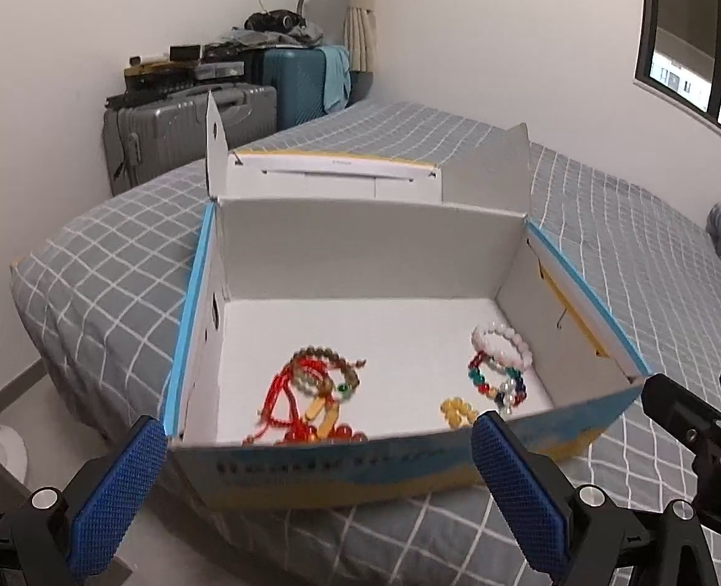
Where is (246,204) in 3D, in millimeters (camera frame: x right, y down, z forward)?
(-100, -80, 323)

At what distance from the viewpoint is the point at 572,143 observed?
1136mm

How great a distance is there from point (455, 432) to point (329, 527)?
0.140m

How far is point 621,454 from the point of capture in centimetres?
29.8

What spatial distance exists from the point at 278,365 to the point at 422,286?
18.9cm

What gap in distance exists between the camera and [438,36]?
114.6 centimetres

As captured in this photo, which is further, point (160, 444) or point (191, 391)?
point (191, 391)

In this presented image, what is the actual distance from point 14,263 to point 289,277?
494 millimetres

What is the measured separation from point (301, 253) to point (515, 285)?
0.815 feet

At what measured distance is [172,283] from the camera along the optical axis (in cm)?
39.4

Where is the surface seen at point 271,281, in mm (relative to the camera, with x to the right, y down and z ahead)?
(-90, -12, 383)

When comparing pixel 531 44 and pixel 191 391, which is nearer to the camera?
pixel 191 391

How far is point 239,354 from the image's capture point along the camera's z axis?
335 mm

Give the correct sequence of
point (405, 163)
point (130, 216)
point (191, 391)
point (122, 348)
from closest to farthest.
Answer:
point (191, 391) → point (122, 348) → point (130, 216) → point (405, 163)

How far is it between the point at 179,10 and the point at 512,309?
113.0cm

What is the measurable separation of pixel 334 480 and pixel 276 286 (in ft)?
0.762

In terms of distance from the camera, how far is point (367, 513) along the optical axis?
0.809 feet

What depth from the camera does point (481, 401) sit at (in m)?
0.336

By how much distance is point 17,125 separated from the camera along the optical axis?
1.760ft

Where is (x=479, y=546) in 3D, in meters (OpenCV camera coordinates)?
(0.096, 0.188, 0.232)

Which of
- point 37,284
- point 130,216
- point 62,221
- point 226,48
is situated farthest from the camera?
point 226,48

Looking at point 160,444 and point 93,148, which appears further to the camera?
point 93,148

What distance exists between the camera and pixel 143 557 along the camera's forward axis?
0.566m
